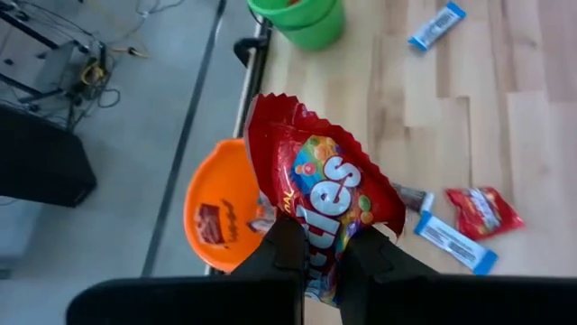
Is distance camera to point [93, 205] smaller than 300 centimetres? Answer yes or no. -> yes
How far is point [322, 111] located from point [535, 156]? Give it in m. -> My estimate is 0.304 metres.
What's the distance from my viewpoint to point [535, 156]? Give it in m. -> Estimated at 0.361 metres.
